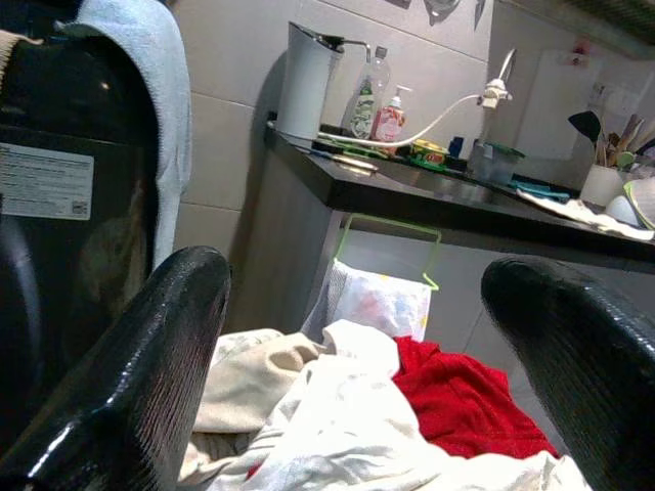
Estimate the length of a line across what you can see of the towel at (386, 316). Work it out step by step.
Physical size ≈ 16.6 cm
Edge pixels: (319, 298), (424, 327)
Size in pixels = √((424 - 319)² + (327 - 298)²) = 109 px
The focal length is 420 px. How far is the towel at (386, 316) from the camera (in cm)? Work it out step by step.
Depth = focal length × physical size / size in pixels = 420 × 16.6 / 109 = 64.0 cm
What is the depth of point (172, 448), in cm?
6.9
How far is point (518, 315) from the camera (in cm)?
9.0
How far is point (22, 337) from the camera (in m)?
0.34
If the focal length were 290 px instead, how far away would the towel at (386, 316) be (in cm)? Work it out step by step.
Depth = focal length × physical size / size in pixels = 290 × 16.6 / 109 = 44.2 cm
